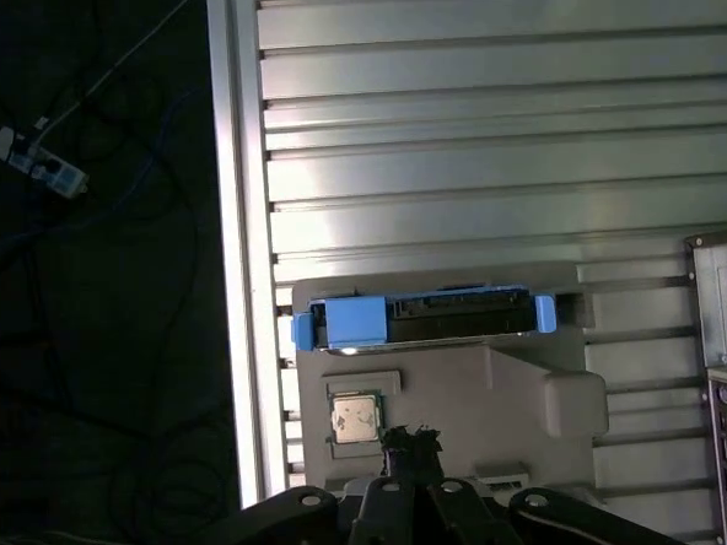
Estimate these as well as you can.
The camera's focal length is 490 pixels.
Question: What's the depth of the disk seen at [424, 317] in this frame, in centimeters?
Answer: 21.5

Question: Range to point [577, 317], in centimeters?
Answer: 33.6

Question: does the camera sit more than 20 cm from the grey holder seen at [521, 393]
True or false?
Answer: true

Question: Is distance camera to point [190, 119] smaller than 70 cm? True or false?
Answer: false

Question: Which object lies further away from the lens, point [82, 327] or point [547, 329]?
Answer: point [82, 327]

